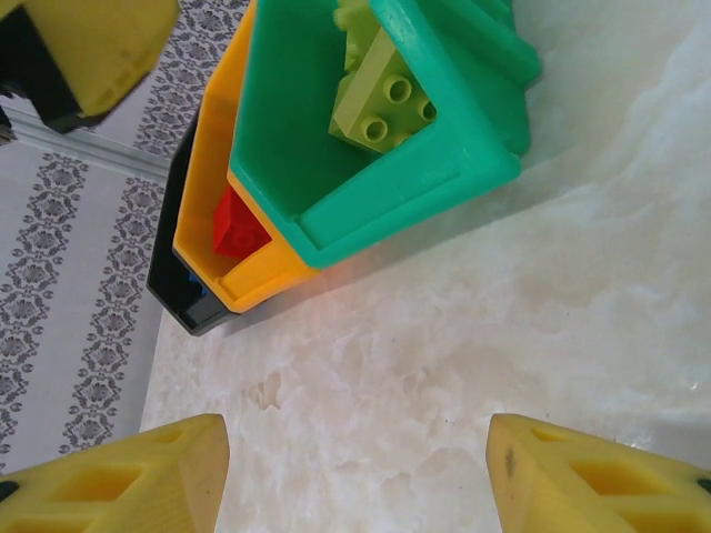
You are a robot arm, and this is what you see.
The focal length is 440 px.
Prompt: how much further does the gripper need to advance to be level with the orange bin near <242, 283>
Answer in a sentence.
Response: To be level with the orange bin near <242, 283>, the gripper must still advance 18.6 cm.

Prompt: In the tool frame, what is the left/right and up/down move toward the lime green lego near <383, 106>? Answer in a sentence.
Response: Aiming the tool tip at the lime green lego near <383, 106> without moving forward requires 1.0 cm to the right and 5.7 cm up.

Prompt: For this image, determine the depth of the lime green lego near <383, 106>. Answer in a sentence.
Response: The distance from the camera to the lime green lego near <383, 106> is 16.1 cm.

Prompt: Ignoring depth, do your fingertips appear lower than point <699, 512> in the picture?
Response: No.

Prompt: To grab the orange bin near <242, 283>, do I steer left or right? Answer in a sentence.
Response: To reach the orange bin near <242, 283>, the hand has to go left.

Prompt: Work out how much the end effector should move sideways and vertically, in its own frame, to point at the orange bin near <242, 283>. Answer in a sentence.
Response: Aligning the claw with the orange bin near <242, 283> in the gripper's frame takes 7.4 cm to the left and 6.0 cm down.

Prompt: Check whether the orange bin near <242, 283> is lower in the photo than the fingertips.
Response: No.

